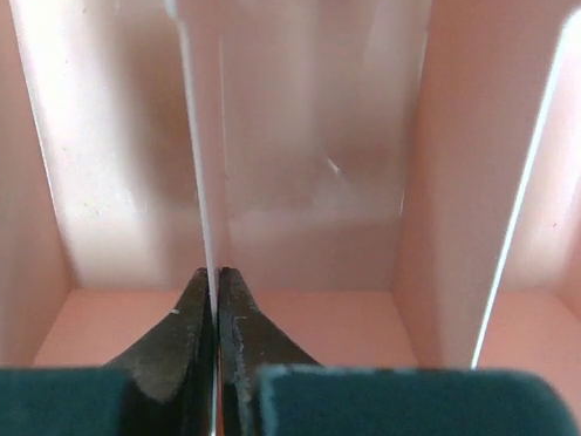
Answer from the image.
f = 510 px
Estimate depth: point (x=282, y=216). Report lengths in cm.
19.1 centimeters
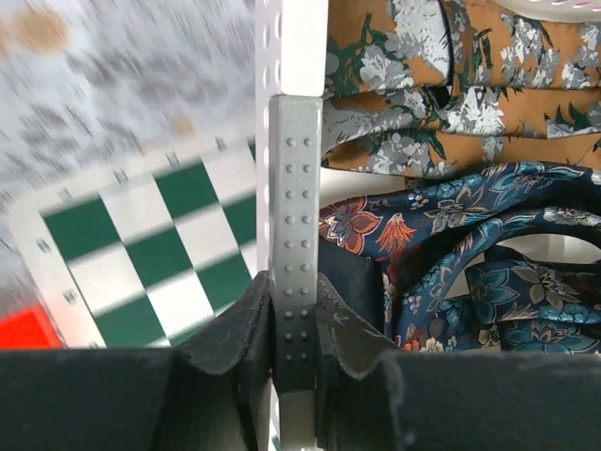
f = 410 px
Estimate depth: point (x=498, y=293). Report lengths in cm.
20.1 centimeters
